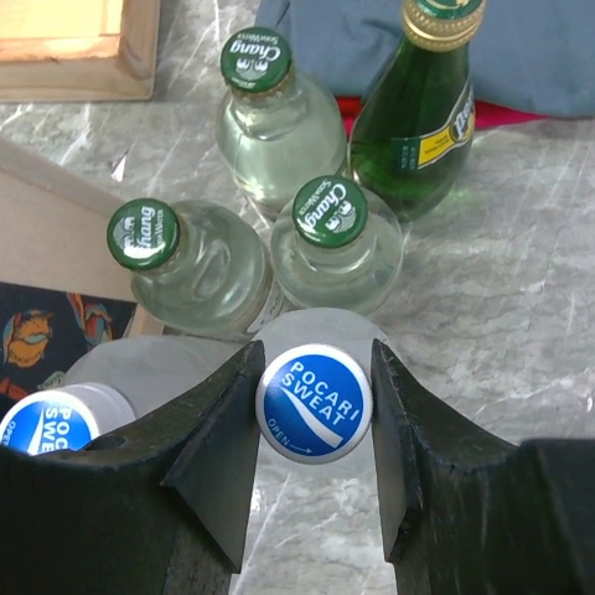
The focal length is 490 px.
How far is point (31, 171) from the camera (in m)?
0.200
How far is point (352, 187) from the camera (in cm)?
17.2
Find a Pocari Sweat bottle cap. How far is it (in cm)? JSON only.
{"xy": [315, 391], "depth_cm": 12.2}
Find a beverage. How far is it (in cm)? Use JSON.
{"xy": [282, 136], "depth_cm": 21.3}
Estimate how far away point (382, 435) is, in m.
0.106
